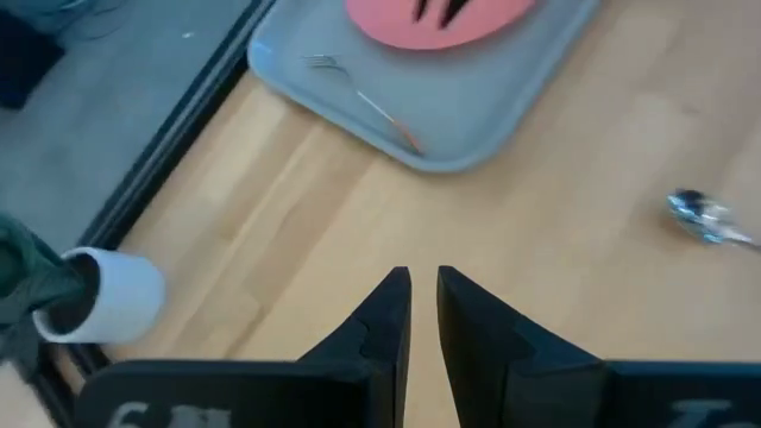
The thin fork at (385, 115) sideways from the fingers: how far in inches?

Left: 0.4 inches

Please estimate how far the thin fork at (385, 115) lies ahead of the gripper tips along its pointing axis. Report lengths in inches.

Approximately 13.4 inches

